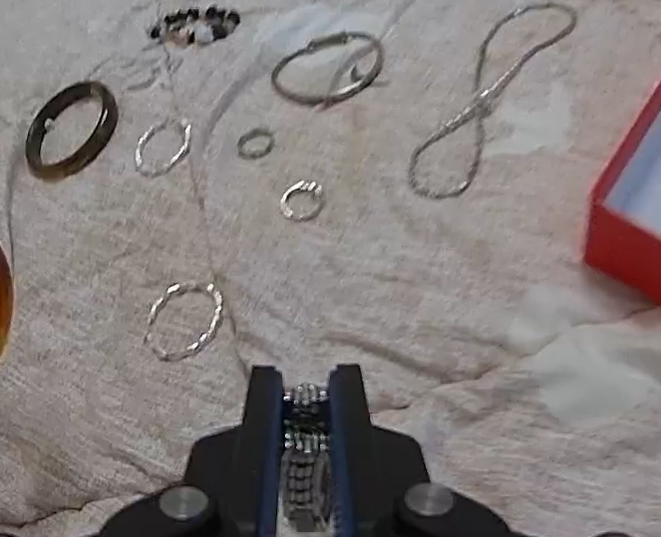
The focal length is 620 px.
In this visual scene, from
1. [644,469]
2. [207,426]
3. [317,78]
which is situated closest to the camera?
[644,469]

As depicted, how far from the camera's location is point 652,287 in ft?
0.69

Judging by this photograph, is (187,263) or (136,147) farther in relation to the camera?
(136,147)

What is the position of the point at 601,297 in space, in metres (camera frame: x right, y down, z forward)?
(0.105, 0.012, 0.222)

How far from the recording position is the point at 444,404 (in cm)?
21.4

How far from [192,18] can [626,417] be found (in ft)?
1.33

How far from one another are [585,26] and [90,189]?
0.31m

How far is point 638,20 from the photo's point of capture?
320mm

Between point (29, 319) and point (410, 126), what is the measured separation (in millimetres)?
227

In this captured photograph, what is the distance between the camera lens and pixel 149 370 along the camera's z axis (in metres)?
0.26

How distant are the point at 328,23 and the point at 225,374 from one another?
25.2cm

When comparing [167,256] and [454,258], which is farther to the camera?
[167,256]

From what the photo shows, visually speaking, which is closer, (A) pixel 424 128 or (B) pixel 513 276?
(B) pixel 513 276

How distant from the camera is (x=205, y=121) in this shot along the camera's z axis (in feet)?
1.15

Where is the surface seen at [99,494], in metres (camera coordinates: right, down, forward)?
(-0.094, 0.095, 0.229)

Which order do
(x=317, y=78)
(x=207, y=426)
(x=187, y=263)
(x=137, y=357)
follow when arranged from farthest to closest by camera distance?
(x=317, y=78) > (x=187, y=263) > (x=137, y=357) > (x=207, y=426)

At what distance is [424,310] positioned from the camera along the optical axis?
0.789ft

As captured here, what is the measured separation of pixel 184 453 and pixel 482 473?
11.5cm

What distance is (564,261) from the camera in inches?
9.29

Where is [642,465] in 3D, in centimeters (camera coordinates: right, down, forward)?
(10.4, 6.7, 17.8)

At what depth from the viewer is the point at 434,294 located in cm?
24.3

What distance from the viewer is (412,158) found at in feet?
0.96

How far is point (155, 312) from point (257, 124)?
0.406 feet
